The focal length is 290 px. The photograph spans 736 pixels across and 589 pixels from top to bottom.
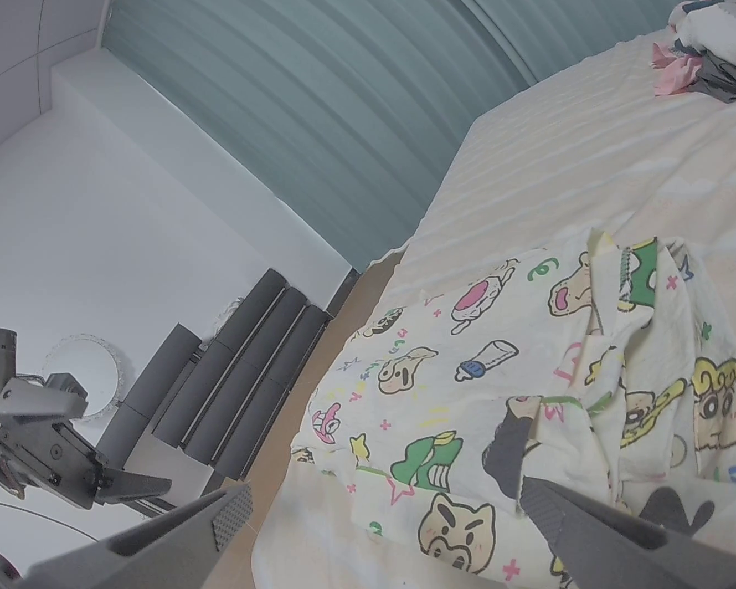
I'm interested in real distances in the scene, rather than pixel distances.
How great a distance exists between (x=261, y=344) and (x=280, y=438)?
22.17 inches

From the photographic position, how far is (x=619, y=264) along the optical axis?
4.76 inches

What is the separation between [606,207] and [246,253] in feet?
6.21

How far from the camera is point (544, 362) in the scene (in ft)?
0.42

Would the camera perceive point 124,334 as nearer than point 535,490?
No

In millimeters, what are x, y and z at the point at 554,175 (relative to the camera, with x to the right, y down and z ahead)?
(242, -166, 331)

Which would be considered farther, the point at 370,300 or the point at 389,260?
the point at 389,260

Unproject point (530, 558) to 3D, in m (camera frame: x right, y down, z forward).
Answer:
(0.066, 0.104, 0.075)

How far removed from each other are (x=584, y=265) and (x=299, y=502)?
0.29 m

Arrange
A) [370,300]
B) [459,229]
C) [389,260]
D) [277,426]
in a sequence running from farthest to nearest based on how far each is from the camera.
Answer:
[389,260], [370,300], [277,426], [459,229]

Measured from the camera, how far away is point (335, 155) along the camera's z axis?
170.1cm

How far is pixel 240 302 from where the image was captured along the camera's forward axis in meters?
1.70

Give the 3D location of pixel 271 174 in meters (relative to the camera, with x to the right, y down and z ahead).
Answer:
(-0.658, -0.833, 1.887)

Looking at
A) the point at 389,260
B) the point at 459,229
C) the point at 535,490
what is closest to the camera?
the point at 535,490

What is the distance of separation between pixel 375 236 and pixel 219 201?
1076 millimetres

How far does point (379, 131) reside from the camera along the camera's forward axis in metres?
1.52

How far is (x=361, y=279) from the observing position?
7.363 feet

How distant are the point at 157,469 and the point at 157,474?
0.03 metres

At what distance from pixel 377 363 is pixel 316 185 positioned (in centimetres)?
186.1

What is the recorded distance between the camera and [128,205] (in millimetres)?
1543

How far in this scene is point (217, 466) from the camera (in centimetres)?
124.5

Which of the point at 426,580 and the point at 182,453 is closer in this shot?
the point at 426,580

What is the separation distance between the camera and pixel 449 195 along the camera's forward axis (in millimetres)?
587
